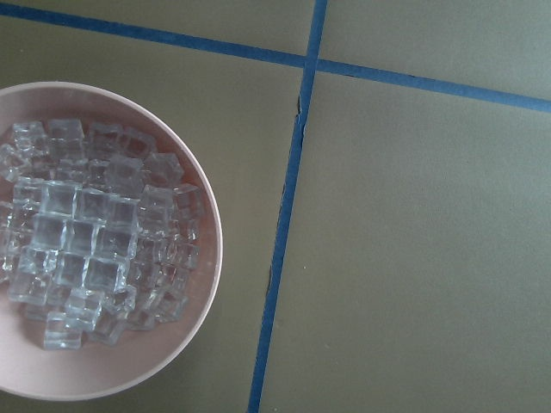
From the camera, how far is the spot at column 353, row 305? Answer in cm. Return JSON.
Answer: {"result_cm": 36.0}
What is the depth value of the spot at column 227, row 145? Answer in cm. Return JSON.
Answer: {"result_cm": 34.4}
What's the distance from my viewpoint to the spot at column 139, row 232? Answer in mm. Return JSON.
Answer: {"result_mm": 295}
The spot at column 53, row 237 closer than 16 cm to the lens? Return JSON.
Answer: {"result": false}
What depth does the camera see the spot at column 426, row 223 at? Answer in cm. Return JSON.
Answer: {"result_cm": 35.7}
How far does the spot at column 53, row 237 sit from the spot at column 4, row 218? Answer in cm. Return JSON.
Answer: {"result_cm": 4.1}
